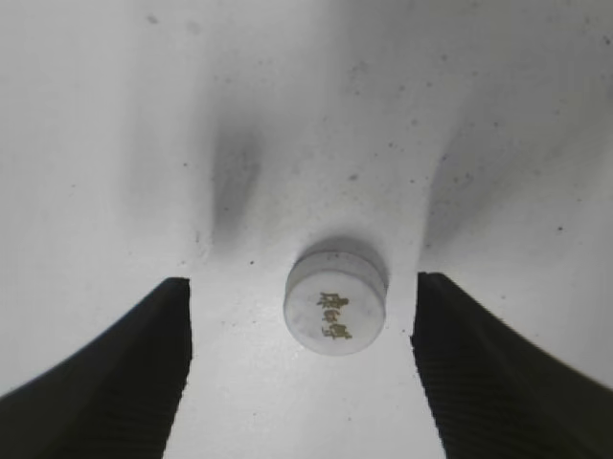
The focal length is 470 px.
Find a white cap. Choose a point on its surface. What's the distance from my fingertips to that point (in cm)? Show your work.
Where the fingertips would meet: pixel (304, 310), depth ~ 12.1 cm
White cap: pixel (335, 291), depth ~ 12.8 cm
Ahead = object depth - fingertip depth = 12.8 - 12.1 = 0.7 cm
Right of the fingertips ~ 0.9 cm
Down from the fingertips ~ -0.4 cm
Straight-line distance = sqrt(ahead**2 + right**2 + down**2) = sqrt(0.7**2 + 0.9**2 + (-0.4)**2) = 1.2 cm
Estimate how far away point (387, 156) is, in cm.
12.2
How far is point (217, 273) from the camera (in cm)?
14.4
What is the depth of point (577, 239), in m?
0.124
